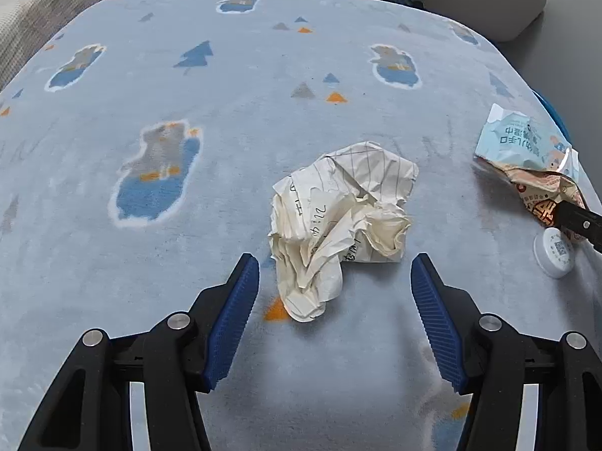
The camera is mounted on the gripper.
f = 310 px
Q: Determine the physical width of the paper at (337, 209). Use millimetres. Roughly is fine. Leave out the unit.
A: 55
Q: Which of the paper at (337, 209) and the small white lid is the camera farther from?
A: small white lid
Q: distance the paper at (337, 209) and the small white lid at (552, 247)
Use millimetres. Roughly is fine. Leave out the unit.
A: 163
